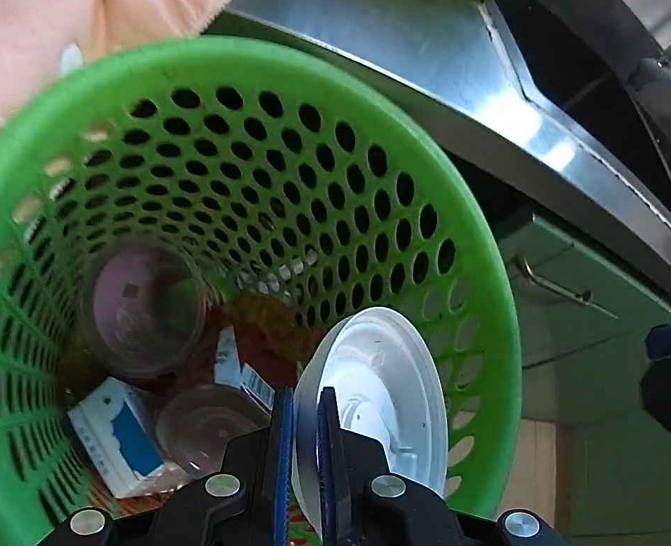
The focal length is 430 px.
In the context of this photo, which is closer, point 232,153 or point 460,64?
point 232,153

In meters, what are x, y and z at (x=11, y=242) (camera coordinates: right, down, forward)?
(-0.116, -0.012, 0.125)

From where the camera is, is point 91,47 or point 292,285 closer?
point 91,47

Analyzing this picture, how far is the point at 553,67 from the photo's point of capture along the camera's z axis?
1.382 feet

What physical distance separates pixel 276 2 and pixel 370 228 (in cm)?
15.1

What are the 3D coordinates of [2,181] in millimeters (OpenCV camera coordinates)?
(-106, -31, 108)

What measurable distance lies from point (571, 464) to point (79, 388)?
4.114ft

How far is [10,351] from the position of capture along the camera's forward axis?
135mm

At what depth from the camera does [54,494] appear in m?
0.123

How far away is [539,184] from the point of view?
0.925 feet

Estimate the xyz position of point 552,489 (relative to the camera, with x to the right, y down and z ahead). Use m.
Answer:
(0.637, 0.610, 1.031)

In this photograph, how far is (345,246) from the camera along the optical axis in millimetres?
299

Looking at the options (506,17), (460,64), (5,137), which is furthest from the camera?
(506,17)

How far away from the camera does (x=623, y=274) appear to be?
38.5cm

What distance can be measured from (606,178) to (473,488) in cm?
28.7

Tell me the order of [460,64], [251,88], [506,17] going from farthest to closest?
[506,17], [460,64], [251,88]

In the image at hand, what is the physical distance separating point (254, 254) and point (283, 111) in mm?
140

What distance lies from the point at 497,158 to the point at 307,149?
4.88 inches

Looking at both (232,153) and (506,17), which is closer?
(232,153)

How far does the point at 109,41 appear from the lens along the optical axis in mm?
153

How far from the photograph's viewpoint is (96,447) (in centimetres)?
21.0

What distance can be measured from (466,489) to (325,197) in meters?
0.191

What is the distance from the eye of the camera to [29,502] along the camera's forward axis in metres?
0.096
